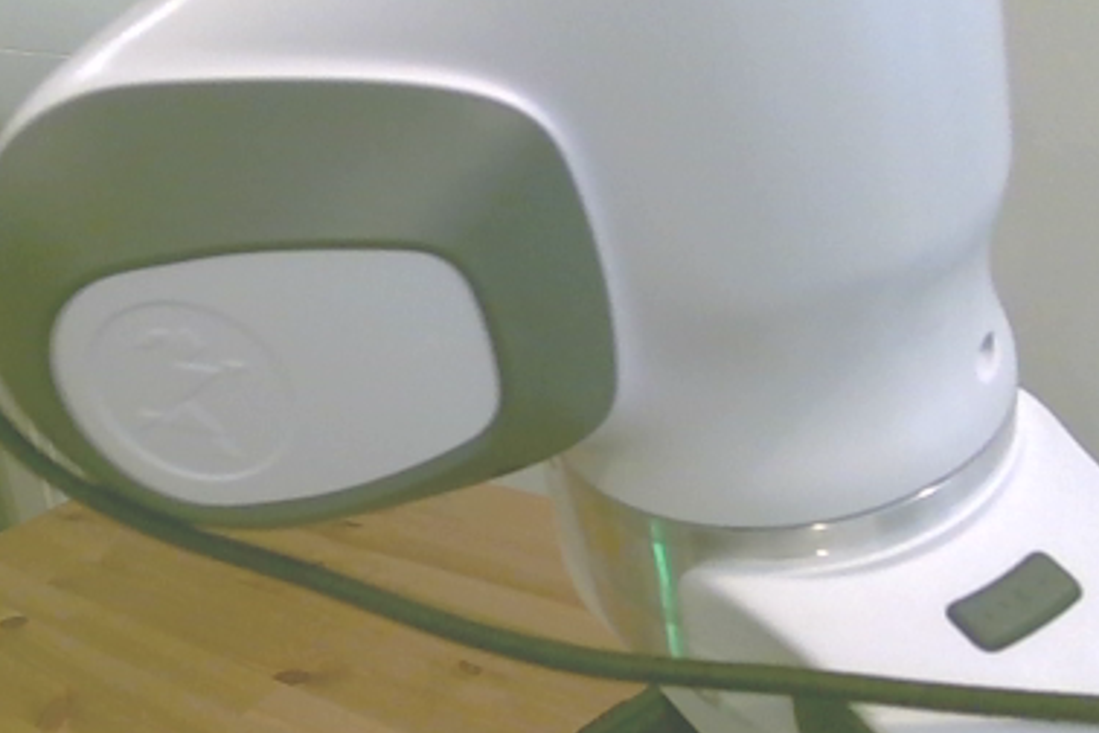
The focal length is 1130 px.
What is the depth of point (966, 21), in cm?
16.1
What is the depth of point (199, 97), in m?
0.168
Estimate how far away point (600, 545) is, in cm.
22.3
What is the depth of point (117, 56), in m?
0.178
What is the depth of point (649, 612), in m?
0.219
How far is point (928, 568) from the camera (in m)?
0.186
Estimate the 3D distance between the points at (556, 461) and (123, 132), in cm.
18.1
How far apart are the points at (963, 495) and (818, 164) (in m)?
0.070
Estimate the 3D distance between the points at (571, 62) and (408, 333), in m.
0.045
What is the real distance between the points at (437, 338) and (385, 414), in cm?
1.5
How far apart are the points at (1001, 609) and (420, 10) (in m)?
0.130
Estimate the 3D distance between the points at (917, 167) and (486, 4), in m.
0.066
